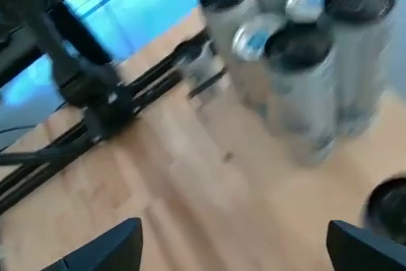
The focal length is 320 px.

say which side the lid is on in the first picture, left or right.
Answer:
right
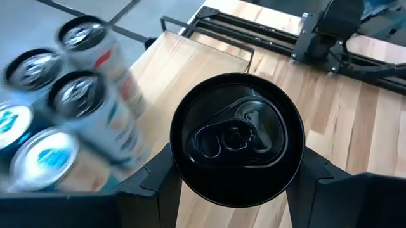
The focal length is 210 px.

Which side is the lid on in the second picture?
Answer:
left
